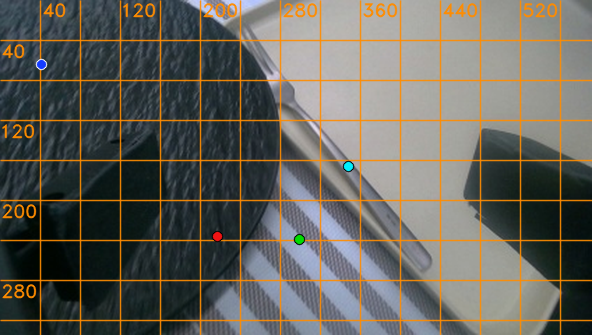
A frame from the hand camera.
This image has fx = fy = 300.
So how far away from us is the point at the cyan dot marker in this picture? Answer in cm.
Looks like 19.1 cm.
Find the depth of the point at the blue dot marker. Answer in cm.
About 17.0 cm.
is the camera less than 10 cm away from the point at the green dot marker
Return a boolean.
False
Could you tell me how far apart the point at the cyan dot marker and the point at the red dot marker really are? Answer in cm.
It comes to 9.1 cm.
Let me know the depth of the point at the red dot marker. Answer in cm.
It's roughly 14.4 cm from the lens.
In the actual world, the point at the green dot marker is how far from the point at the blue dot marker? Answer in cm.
roughly 17.6 cm
